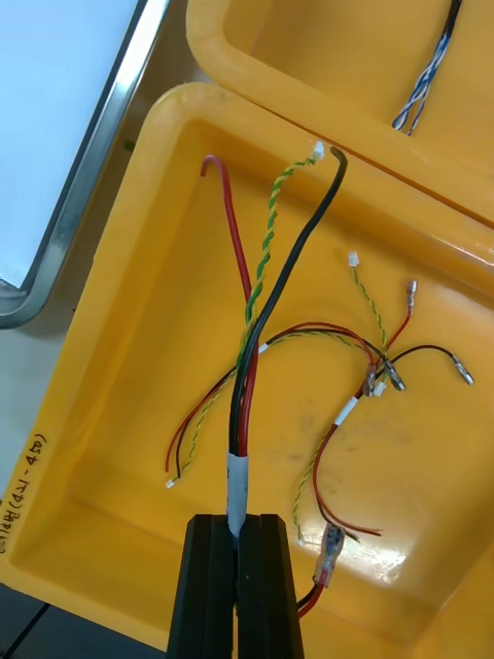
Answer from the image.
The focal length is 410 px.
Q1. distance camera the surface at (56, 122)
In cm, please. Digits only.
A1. 23.9

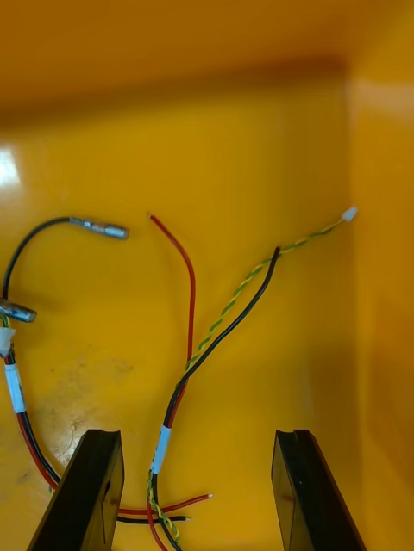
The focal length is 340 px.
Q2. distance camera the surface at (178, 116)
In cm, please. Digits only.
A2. 12.6

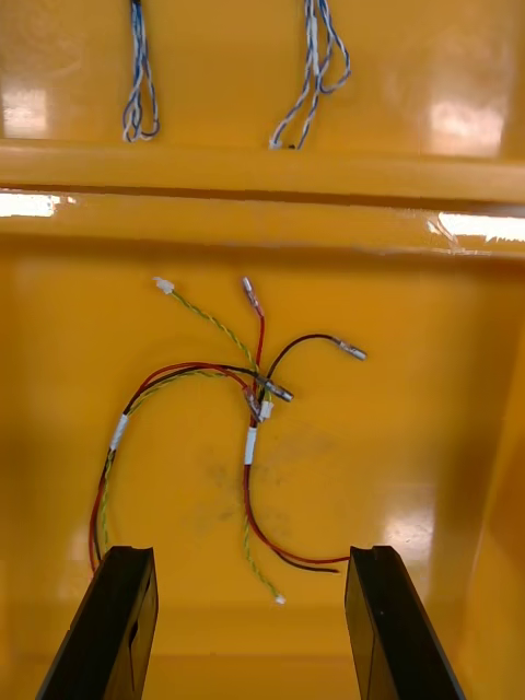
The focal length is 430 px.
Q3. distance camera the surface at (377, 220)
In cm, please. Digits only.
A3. 16.1

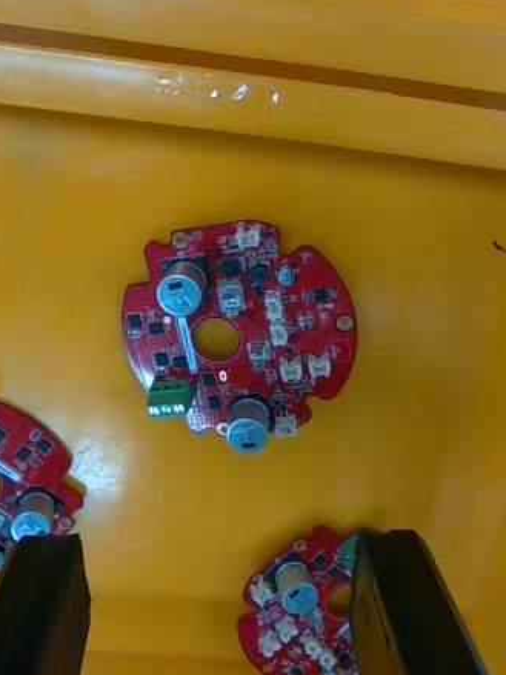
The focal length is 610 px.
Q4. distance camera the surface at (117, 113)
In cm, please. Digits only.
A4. 14.8

